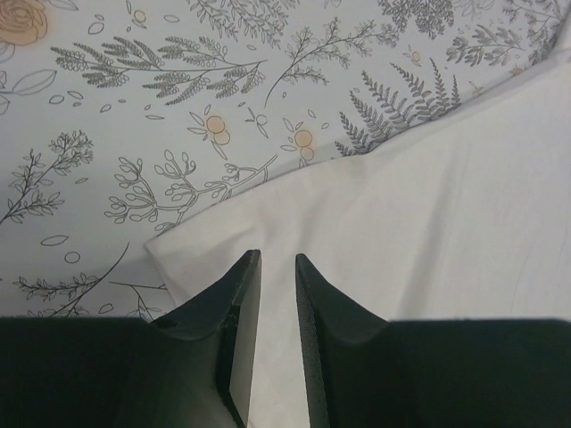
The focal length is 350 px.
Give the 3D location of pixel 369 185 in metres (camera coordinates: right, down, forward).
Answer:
(0.065, -0.022, 0.248)

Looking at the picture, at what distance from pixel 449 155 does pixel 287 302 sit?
18.1 centimetres

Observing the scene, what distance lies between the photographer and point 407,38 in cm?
26.6

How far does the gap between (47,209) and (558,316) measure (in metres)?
0.446

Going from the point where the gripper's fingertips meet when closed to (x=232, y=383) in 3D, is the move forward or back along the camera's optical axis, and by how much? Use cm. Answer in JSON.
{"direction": "back", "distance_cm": 8.2}

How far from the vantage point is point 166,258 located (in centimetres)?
18.8

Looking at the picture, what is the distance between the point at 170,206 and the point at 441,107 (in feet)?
0.742

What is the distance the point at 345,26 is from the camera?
0.241 m

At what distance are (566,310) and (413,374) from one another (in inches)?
17.38

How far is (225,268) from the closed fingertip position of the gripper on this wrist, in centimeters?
6.2

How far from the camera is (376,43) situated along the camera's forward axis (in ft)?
0.828

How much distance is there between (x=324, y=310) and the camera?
0.276 feet

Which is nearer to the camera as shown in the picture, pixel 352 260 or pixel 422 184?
pixel 352 260

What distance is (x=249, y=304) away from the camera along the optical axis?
0.100 meters

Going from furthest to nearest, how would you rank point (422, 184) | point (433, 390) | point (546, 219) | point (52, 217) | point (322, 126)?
point (546, 219) → point (422, 184) → point (322, 126) → point (52, 217) → point (433, 390)

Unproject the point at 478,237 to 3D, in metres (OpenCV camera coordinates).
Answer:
(0.172, 0.018, 0.298)

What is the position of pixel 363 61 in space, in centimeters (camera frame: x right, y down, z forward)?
(6.1, -11.1, 24.7)

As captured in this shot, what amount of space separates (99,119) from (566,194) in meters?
0.432

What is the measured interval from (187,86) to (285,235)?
10.4 cm

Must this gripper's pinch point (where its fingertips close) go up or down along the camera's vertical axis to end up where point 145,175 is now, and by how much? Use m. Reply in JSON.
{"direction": "up", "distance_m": 0.040}

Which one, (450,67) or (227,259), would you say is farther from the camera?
(450,67)

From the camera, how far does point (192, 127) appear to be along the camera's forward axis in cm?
19.5

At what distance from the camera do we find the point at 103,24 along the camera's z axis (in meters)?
0.176

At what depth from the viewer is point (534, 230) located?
0.334m

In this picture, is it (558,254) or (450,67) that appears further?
(558,254)

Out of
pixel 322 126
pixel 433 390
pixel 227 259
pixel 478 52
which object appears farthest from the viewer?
pixel 478 52

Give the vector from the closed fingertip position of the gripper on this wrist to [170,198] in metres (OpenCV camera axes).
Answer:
(-0.057, -0.028, 0.041)
